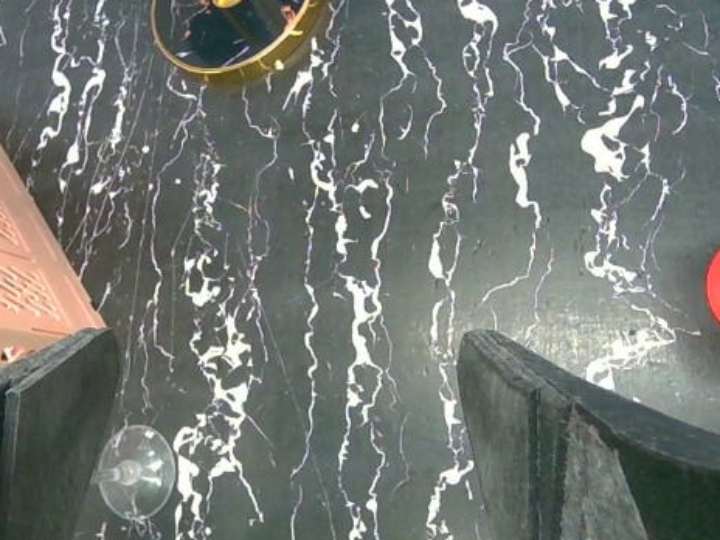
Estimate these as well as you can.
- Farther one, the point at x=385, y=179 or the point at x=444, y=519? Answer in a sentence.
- That would be the point at x=385, y=179.
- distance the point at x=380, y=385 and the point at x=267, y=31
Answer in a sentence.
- The distance is about 29.0 centimeters.
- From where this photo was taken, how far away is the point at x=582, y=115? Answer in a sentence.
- It's about 41.5 centimeters away.
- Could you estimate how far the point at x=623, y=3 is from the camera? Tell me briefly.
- 42.4 centimeters or so.
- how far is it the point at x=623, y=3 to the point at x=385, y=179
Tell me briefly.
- Just about 19.8 centimeters.
